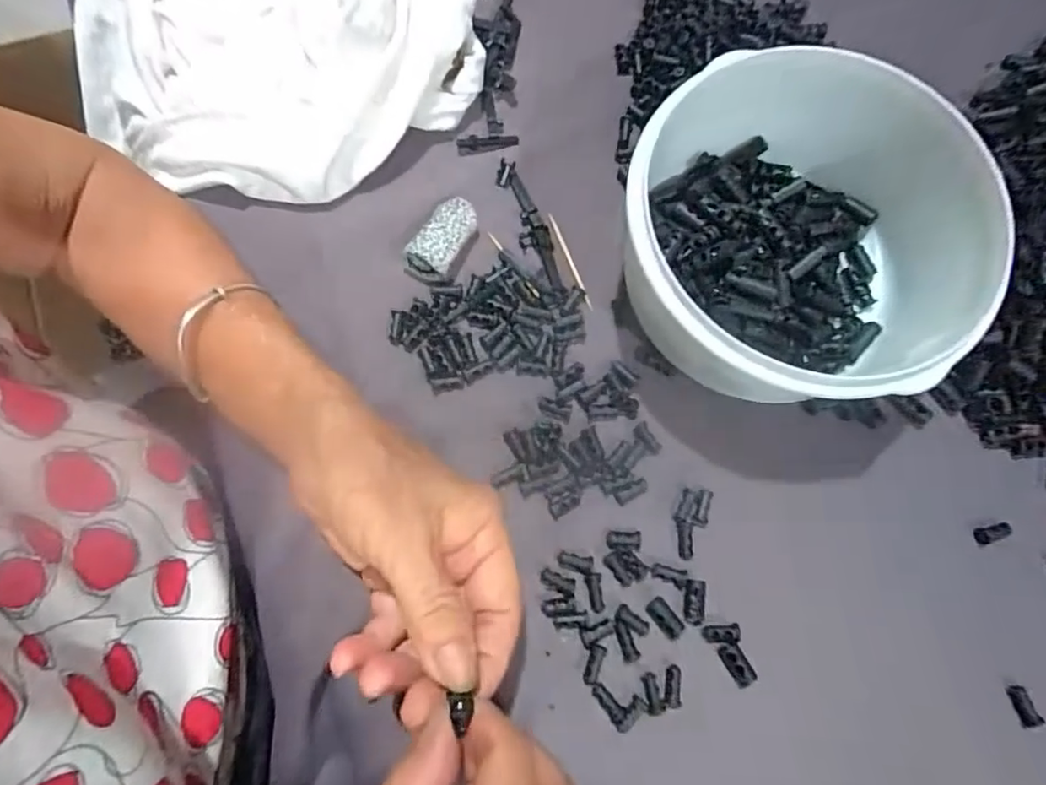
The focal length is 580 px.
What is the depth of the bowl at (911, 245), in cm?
28.0
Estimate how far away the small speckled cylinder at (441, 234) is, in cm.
31.2
